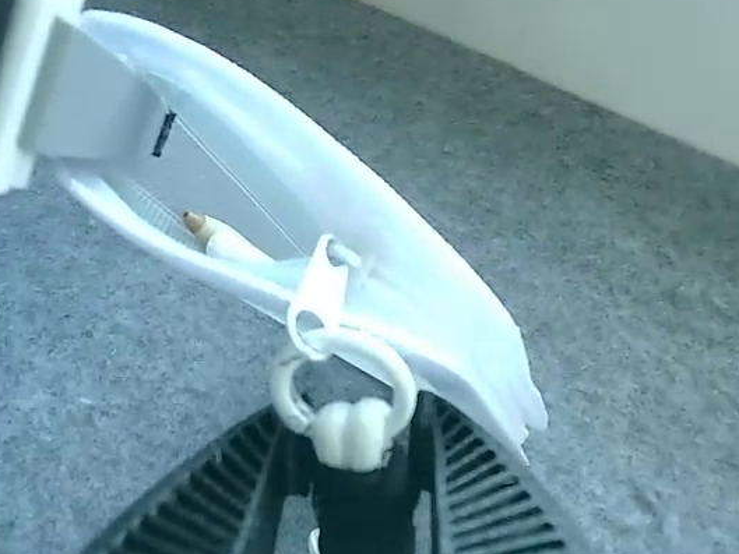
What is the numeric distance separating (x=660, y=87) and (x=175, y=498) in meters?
0.447

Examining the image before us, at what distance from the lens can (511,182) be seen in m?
0.412

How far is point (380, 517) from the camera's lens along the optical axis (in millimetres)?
118

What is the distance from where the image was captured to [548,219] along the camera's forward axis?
38.9 centimetres

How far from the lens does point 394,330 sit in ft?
0.446

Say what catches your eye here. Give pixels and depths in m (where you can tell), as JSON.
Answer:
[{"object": "pouch", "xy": [310, 194]}, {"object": "zipper slider", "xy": [319, 289], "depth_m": 0.119}]

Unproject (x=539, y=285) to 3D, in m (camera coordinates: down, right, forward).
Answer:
(0.005, 0.095, 0.353)

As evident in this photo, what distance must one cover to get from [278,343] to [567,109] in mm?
286

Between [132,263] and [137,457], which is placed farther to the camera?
[132,263]

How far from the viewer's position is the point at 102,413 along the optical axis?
29.5 cm

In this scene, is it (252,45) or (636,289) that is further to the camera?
(252,45)

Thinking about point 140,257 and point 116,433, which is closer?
point 116,433

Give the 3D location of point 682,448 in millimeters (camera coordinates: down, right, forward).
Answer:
(78, 142, 289)

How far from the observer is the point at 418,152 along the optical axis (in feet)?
1.413

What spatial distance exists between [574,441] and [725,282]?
144 millimetres

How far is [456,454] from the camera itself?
0.109 metres

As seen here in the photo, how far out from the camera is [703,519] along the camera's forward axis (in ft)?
0.878

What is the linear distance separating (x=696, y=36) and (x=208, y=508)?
43.6cm
